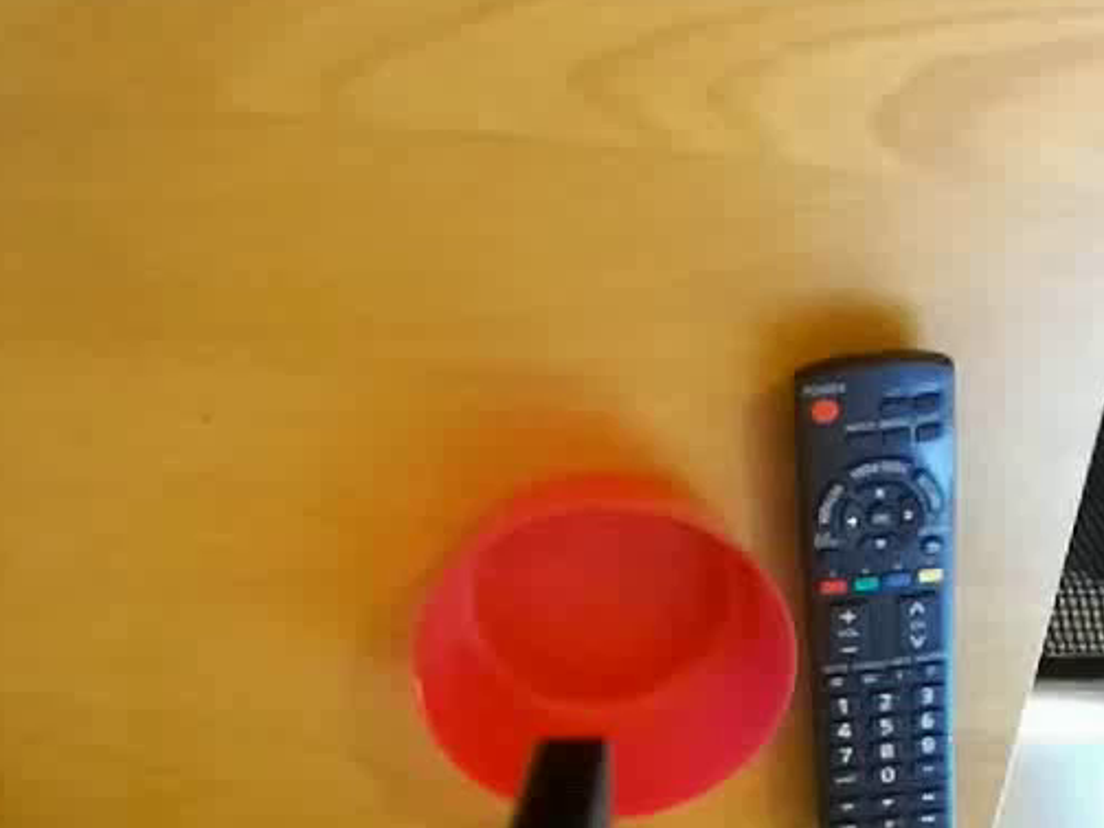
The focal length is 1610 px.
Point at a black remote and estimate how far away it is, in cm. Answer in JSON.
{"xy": [874, 405], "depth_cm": 48.9}
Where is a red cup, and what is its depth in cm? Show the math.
Pixel: (602, 629)
Opposite edges: (475, 532), (721, 779)
Size in the image = √((721 − 475)² + (779 − 532)²) = 349 px
Real size ≈ 11.5 cm
Distance from the camera = focal length × real size ÷ size in the image = 1610 × 11.5 ÷ 349 = 53.1 cm
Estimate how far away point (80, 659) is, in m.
0.530
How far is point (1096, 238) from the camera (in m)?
0.492
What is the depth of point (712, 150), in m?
0.463
